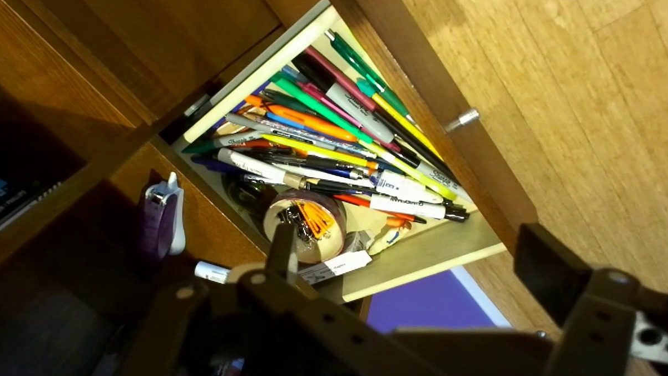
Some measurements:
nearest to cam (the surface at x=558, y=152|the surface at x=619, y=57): surface at x=619, y=57
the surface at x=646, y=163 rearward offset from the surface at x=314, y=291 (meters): 0.788
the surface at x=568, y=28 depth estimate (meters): 1.182
